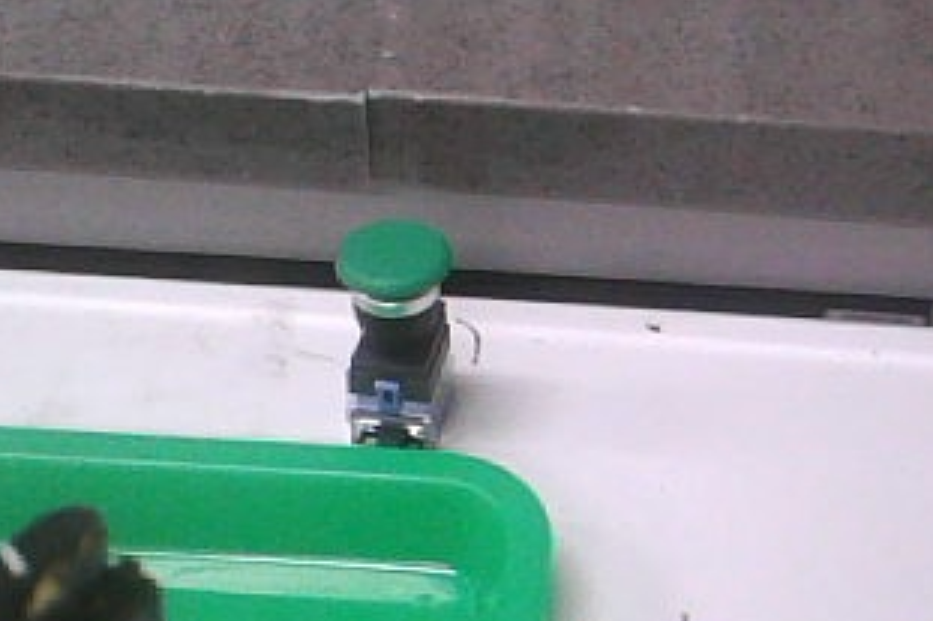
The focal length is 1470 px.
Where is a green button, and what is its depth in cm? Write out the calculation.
Pixel: (391, 262)
Edge pixels: (337, 261), (451, 261)
Size in pixels = 451 − 337 = 114 px
Actual size ≈ 3.7 cm
Depth = focal length × actual size ÷ size in pixels = 1470 × 3.7 ÷ 114 = 47.7 cm
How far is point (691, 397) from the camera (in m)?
0.543
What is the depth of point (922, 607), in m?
0.467
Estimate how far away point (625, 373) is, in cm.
55.3
